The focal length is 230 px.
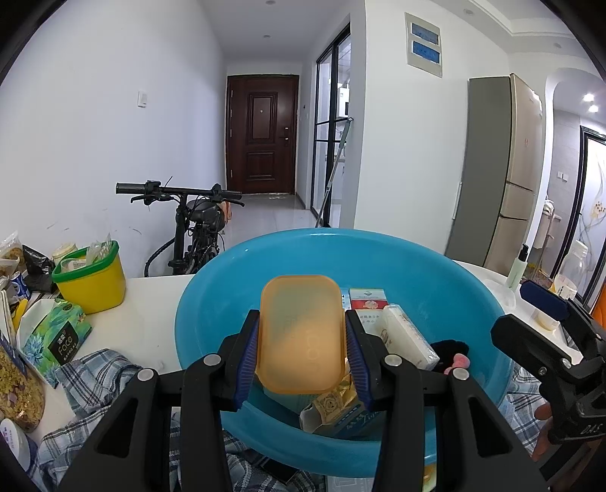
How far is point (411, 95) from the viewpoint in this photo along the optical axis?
117.3cm

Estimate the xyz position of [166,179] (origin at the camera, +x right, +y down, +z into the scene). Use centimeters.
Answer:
(-91.1, -50.5, 130.6)

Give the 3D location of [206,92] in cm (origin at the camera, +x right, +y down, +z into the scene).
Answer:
(-105.1, -178.7, 192.1)

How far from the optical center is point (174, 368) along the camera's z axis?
0.23 metres

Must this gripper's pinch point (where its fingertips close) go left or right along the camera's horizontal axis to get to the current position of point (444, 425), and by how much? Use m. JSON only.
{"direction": "right", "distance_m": 0.047}

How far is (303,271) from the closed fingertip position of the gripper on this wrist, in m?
0.22

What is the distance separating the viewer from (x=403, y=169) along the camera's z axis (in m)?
1.43

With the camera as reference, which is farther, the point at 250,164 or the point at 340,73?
the point at 250,164

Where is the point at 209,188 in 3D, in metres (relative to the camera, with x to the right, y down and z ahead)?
(-1.127, -0.817, 2.591)

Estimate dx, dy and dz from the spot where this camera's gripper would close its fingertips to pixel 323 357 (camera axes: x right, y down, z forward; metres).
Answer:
(0.010, 0.013, -0.029)

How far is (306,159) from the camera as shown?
3.30 m

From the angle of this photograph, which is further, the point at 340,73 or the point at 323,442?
the point at 340,73

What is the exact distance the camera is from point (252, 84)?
3.07m

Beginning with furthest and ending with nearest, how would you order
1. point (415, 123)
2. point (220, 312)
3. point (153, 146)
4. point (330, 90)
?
point (330, 90)
point (415, 123)
point (153, 146)
point (220, 312)

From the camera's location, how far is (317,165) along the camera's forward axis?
290.9cm

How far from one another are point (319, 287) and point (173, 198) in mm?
693

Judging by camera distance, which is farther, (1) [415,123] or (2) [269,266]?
(1) [415,123]

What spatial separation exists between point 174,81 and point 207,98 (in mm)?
1108

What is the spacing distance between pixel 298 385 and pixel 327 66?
3.17m

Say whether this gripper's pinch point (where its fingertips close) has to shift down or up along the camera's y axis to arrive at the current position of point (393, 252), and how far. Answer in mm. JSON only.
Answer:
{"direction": "up", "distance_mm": 39}

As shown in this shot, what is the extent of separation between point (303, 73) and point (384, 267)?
3.91 meters

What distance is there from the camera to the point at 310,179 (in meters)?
3.23

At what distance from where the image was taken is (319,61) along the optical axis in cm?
225.3

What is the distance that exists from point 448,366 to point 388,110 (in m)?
1.54

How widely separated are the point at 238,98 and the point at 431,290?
4115mm

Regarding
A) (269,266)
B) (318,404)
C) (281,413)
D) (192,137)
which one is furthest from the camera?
(192,137)

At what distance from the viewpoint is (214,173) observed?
2.85 meters
